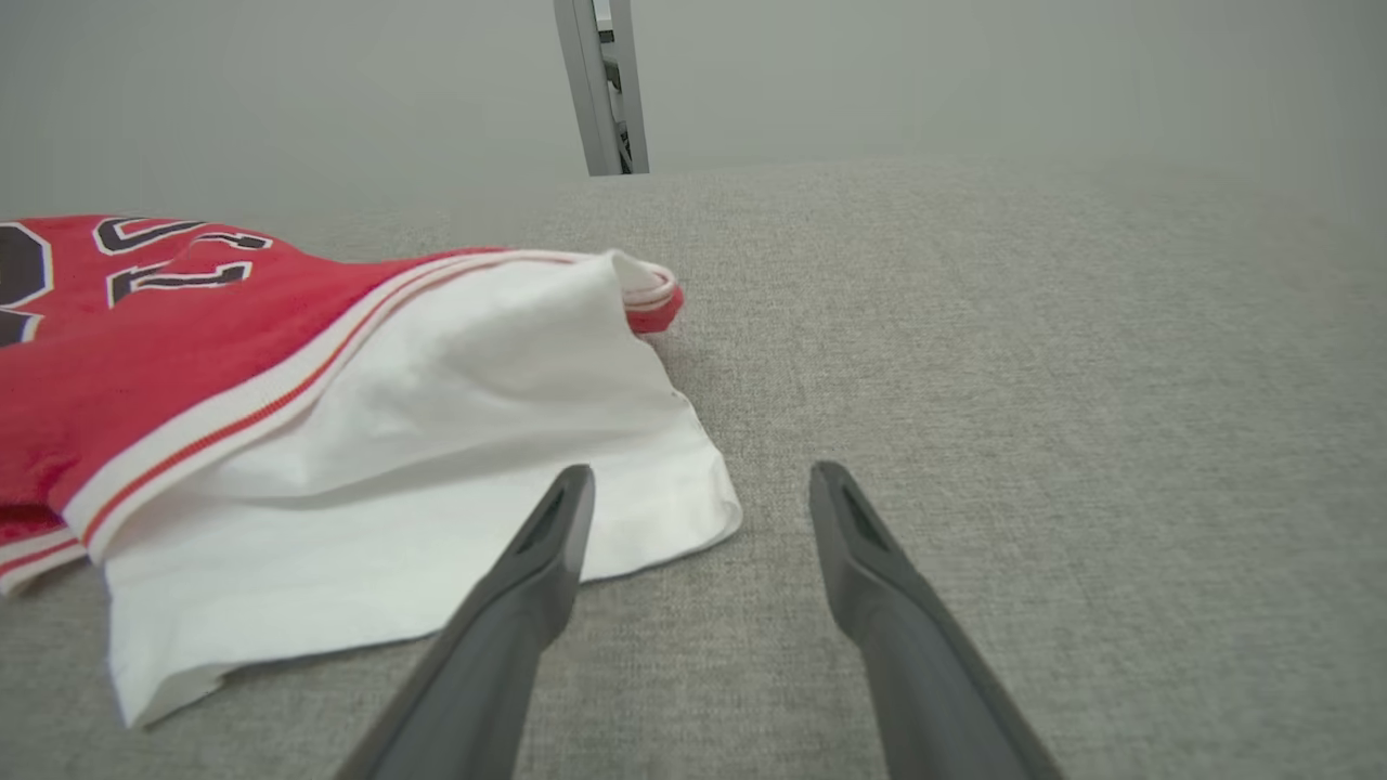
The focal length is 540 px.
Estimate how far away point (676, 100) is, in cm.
53.4
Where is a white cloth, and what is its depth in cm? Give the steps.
Pixel: (315, 550)
Opposite edges: (106, 562), (671, 385)
Apparent span = √((671 - 106)² + (562 - 385)²) = 592 px
Real span ≈ 13.5 cm
Distance = focal length · real span / apparent span = 540 · 13.5 / 592 = 12.3 cm
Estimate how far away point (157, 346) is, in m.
0.130
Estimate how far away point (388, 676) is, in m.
0.104
